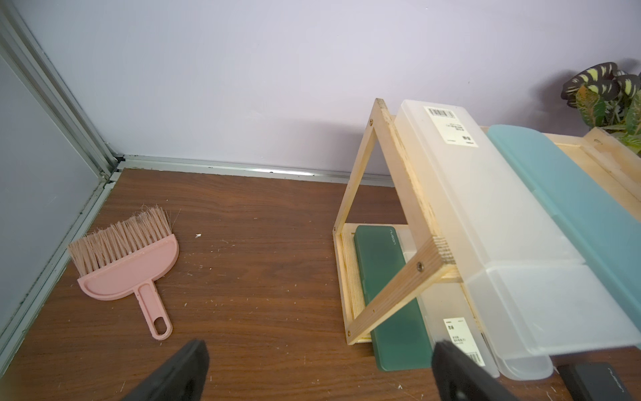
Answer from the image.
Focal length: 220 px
Given the pink brush at (128, 254) and the dark green case at (399, 337), the object closer to the gripper's fingertips is the dark green case.
The barcode label at (459, 331) is the target; the vertical direction the pink brush at (128, 254) needs to travel in the image is down.
To be horizontally centred in the photo, the barcode label at (459, 331) would need to move left.
